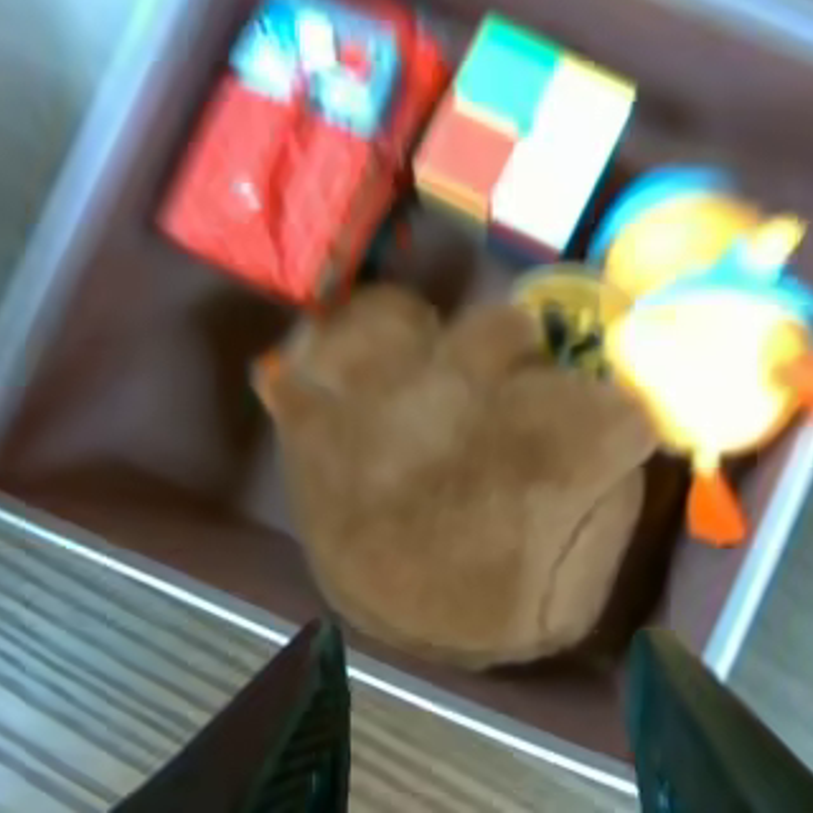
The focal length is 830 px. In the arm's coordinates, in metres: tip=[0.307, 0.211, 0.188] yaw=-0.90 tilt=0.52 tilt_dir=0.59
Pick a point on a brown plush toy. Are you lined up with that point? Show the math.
Brown plush toy: at (466, 453)
Spot straight below the gripper: (486, 534)
Error right in the image ≈ -0.005 m
Error up in the image ≈ 0.019 m
Image right, in the arm's axes = (cos(yaw), sin(yaw)) = (cos(-0.90), sin(-0.90)) = (0.622, -0.783)
Image up, in the arm's axes = (-sin(yaw), cos(yaw)) = (0.783, 0.622)
Move = error right × image right + error up × image up = -0.005 × (0.622, -0.783) + 0.019 × (0.783, 0.622) = (0.012, 0.016) m
Goal = tip + move = (0.307, 0.211) + (0.012, 0.016) = (0.319, 0.227) m
Distance to move = √(0.012² + 0.016²) = 0.02000 m
Lined up (within 0.02 m)? 0.02000 ≥ 0.02, so no
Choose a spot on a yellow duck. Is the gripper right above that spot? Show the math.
Yellow duck: at (712, 341)
Spot straight below the gripper: (486, 534)
Error right in the image ≈ 0.057 m
Error up in the image ≈ 0.048 m
Image right, in the arm's axes = (cos(yaw), sin(yaw)) = (cos(-0.90), sin(-0.90)) = (0.622, -0.783)
Image up, in the arm's axes = (-sin(yaw), cos(yaw)) = (0.783, 0.622)
Move = error right × image right + error up × image up = 0.057 × (0.622, -0.783) + 0.048 × (0.783, 0.622) = (0.073, -0.015) m
Goal = tip + move = (0.307, 0.211) + (0.073, -0.015) = (0.380, 0.196) m
Distance to move = √(0.073² + (-0.015)²) = 0.075 m
Lined up (within 0.02 m)? 0.075 ≥ 0.02, so no
